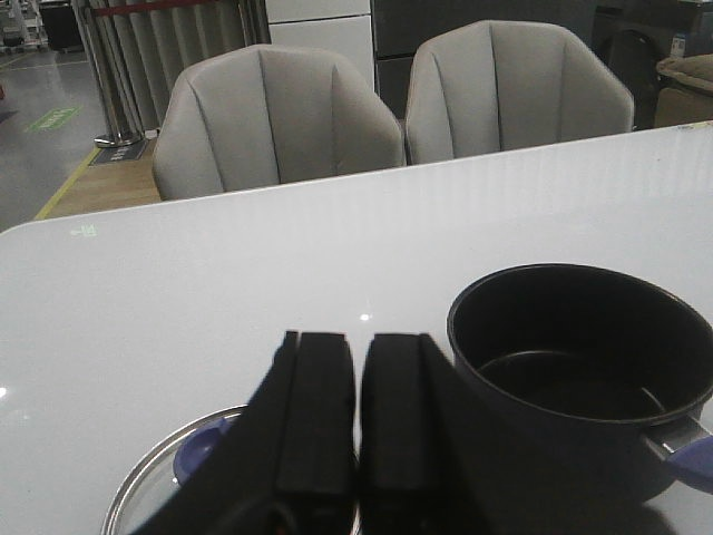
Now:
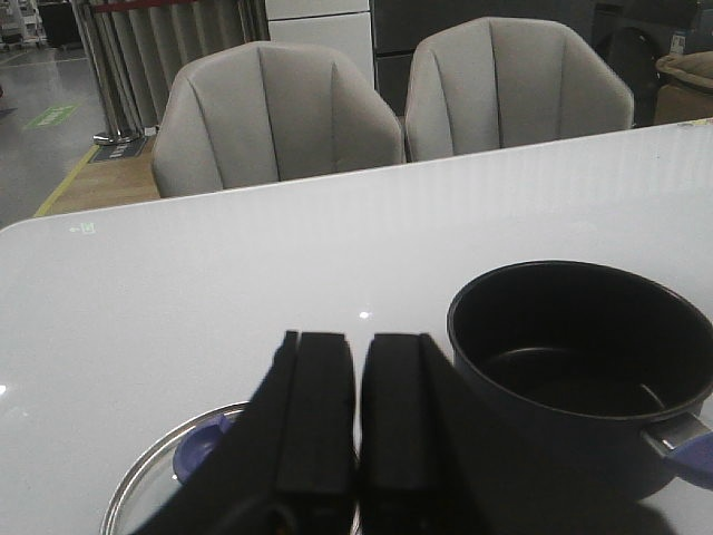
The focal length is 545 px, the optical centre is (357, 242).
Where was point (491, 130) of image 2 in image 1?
[492, 133]
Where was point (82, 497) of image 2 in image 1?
[83, 500]
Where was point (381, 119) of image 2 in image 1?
[381, 122]
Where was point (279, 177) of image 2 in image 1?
[279, 180]
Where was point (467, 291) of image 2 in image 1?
[467, 293]
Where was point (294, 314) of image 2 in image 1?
[295, 315]
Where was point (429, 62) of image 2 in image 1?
[430, 65]
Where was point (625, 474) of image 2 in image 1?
[625, 477]
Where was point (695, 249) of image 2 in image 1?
[695, 251]
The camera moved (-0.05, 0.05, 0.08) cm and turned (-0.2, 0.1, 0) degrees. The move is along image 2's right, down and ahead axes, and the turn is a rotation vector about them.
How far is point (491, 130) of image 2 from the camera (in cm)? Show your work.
Same point in image 1: (492, 133)
Lens distortion: small
Corrected for the turn = (492, 133) rotated by (0.2, -0.1, 0) degrees = (491, 131)
Disparity in y = 131 − 130 = 1 px, too small to triangulate
Depth ≈ 122.6 cm
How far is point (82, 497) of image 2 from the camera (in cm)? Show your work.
Same point in image 1: (83, 500)
Lens distortion: small
Corrected for the turn = (83, 500) rotated by (0.2, -0.1, 0) degrees = (82, 498)
Disparity in y = 498 − 497 = 1 px, too small to triangulate
Depth ≈ 38.8 cm
